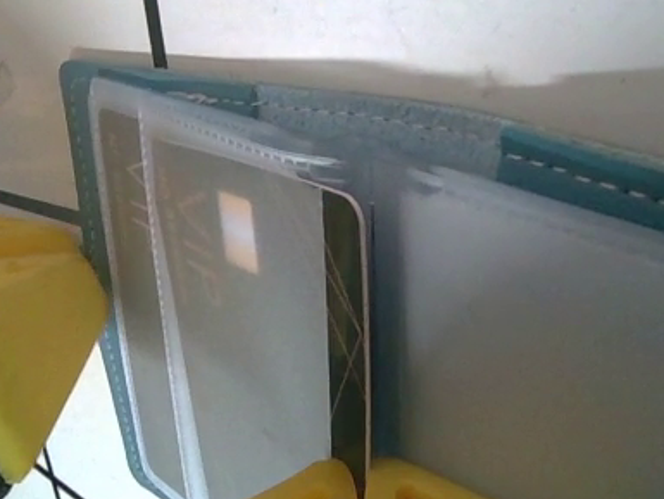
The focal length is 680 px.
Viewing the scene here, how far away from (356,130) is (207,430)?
7.2cm

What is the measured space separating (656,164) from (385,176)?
31 mm

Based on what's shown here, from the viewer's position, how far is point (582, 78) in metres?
0.071

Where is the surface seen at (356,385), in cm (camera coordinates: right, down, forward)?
(0.3, 1.8, 8.9)

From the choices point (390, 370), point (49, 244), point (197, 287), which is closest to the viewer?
point (390, 370)

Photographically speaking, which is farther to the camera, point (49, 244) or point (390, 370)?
point (49, 244)

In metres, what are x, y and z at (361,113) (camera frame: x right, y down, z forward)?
(0.004, -0.018, 0.089)

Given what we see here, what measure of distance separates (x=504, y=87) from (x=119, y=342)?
0.348 ft

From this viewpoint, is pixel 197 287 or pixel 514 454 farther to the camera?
pixel 197 287

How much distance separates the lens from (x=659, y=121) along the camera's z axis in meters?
0.067

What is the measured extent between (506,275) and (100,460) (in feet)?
0.525

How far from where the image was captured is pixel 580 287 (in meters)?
0.068

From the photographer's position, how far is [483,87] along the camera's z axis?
0.260 feet

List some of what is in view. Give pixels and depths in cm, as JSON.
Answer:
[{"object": "dark credit card", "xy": [344, 285], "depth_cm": 8.7}]

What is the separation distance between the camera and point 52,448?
0.221 metres

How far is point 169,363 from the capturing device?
135 mm

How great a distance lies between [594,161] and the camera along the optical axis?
0.069 metres

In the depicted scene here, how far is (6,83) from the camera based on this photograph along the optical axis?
160 mm
